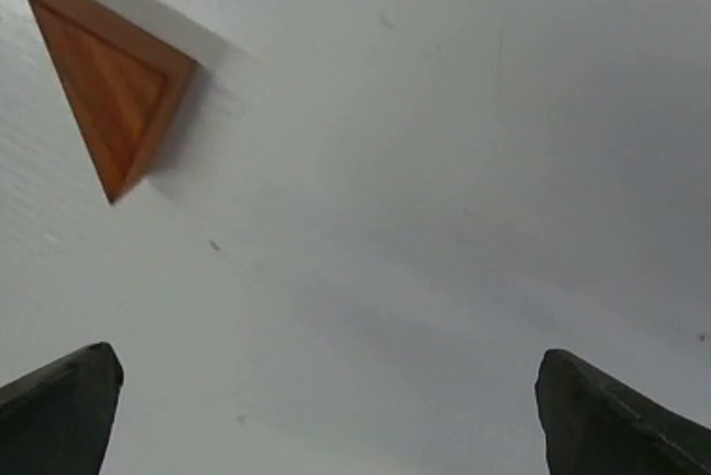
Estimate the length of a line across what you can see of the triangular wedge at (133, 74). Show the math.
Real span ≈ 3.5 cm
Edge pixels: (69, 100), (184, 54)
Span in the image = √((184 - 69)² + (100 - 54)²) = 124 px
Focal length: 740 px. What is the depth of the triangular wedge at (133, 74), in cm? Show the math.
Distance from the camera = focal length · real span / span in the image = 740 · 3.5 / 124 = 20.9 cm
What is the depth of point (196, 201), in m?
0.239
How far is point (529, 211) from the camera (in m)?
0.230
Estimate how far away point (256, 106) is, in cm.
22.5
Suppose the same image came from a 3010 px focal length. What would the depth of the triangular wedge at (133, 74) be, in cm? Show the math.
Distance from the camera = focal length · real span / span in the image = 3010 · 3.5 / 124 = 85.0 cm
